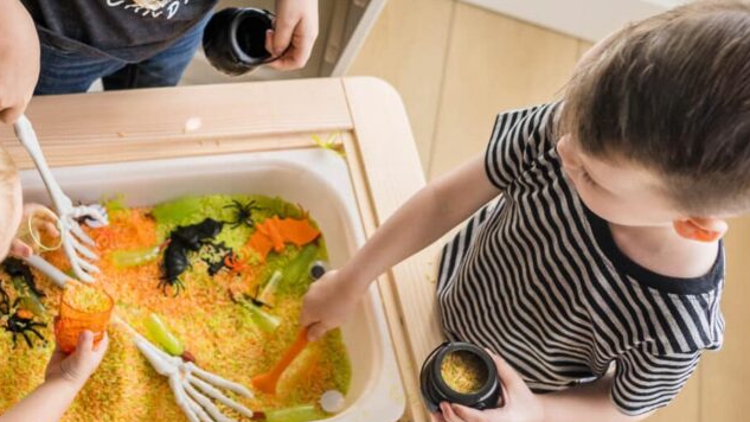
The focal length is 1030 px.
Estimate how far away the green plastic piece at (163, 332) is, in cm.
100.8
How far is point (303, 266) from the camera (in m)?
1.067
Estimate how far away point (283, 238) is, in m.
1.070
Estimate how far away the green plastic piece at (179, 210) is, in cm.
106.7
